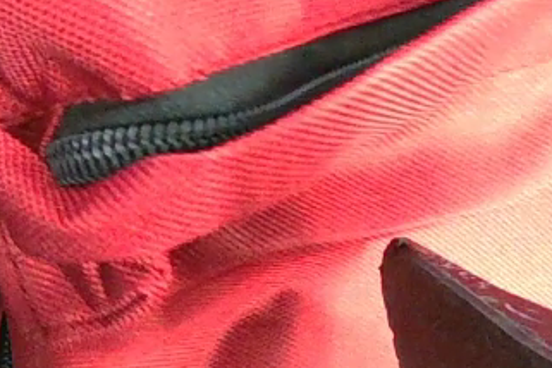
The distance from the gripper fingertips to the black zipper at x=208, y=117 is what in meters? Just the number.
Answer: 0.038
